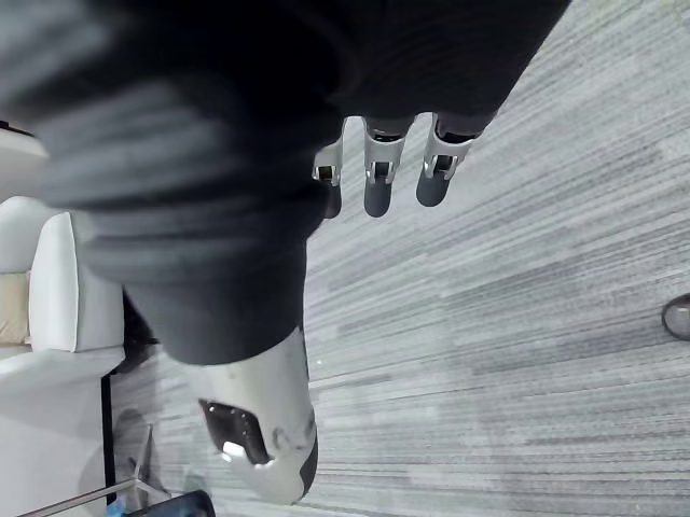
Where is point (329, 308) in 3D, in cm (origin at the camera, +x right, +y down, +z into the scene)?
(-2.2, 9.9, 83.0)

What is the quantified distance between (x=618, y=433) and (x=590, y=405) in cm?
4.5

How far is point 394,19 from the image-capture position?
4.5 centimetres

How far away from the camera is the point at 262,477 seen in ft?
0.215

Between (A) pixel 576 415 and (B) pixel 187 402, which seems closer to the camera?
(A) pixel 576 415

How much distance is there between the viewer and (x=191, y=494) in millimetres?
1128

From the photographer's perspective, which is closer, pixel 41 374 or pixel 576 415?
pixel 576 415

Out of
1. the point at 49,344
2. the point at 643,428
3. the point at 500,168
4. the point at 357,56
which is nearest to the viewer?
the point at 357,56

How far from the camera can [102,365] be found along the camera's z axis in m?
1.393

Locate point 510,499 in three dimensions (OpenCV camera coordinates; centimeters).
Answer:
(28.0, 37.5, 52.7)

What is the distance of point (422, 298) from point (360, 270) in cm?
17.3

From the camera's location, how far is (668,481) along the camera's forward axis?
40.8 cm

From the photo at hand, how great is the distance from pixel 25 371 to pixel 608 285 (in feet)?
5.573

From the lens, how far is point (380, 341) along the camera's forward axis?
718 millimetres

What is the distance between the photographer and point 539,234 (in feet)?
1.723

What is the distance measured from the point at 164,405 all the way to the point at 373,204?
5.257 ft

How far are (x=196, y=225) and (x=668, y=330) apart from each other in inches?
23.47

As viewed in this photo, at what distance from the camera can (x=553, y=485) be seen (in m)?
0.491

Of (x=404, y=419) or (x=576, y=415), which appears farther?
(x=404, y=419)

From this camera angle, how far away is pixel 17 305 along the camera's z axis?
4.754 feet

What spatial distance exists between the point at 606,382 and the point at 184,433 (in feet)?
4.562

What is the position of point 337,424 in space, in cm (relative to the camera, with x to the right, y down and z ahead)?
(0.0, 37.5, 78.5)

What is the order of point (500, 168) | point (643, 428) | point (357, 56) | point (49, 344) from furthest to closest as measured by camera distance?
point (49, 344) → point (500, 168) → point (643, 428) → point (357, 56)
